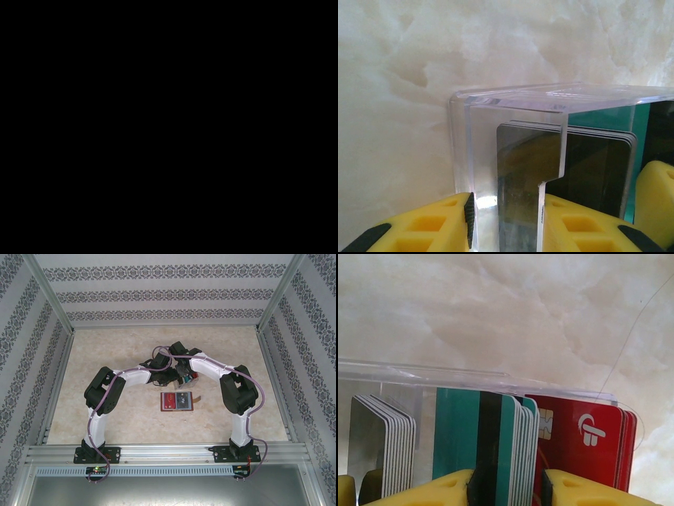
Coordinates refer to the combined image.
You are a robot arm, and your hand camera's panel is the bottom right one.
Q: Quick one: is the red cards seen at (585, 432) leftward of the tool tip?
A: nope
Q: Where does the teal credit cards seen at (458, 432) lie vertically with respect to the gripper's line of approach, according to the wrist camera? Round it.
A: 1 cm up
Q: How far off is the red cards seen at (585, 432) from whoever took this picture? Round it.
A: 9 cm
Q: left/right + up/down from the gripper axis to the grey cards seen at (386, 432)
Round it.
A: 4 cm left, 2 cm up
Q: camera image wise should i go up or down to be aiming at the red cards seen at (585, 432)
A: up
